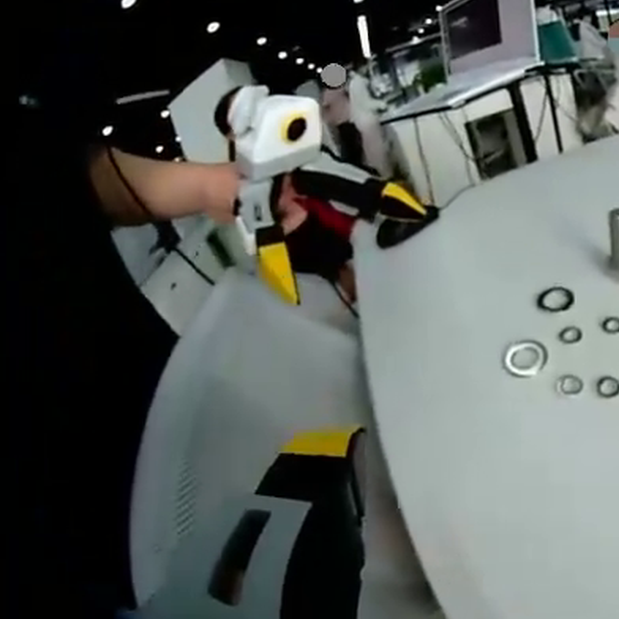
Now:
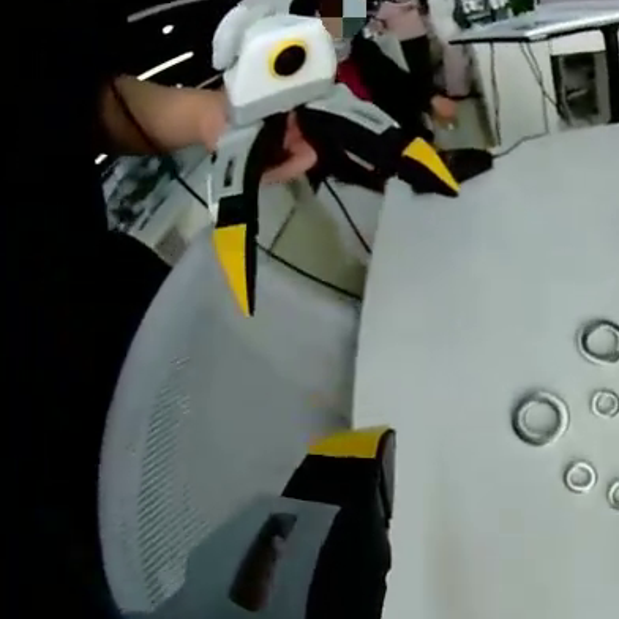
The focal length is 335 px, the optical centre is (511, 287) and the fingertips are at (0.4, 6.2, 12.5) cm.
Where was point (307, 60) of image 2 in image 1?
[307, 129]
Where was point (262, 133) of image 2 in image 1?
[273, 188]
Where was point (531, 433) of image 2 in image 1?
[518, 370]
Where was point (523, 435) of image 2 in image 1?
[513, 372]
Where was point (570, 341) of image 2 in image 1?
[531, 306]
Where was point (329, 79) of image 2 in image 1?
[318, 146]
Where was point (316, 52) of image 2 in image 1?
[313, 123]
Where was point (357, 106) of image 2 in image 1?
[339, 166]
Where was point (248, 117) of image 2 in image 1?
[263, 174]
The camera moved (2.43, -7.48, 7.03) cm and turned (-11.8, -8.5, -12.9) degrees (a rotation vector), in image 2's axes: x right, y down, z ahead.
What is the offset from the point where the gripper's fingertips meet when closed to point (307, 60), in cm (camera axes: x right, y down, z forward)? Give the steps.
Match in image 1: (307, 129)
Lens distortion: too large to triangulate
Depth ≈ 13.9 cm
Right of the camera ≈ -12.4 cm
Down from the camera ≈ -13.8 cm
From the fingertips = (right, down, depth) - fingertips = (-12.4, -13.8, 13.9) - (0.4, 6.2, 12.5) = (-12.8, -20.0, 1.4) cm
Between the fingers? no
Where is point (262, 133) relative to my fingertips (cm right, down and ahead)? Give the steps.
Match in image 1: (273, 188)
Lens distortion: too large to triangulate
Depth ≈ 15.7 cm
Right of the camera ≈ -16.3 cm
Down from the camera ≈ -10.1 cm
From the fingertips = (right, down, depth) - fingertips = (-16.3, -10.1, 15.7) - (0.4, 6.2, 12.5) = (-16.7, -16.3, 3.2) cm
Between the fingers? no
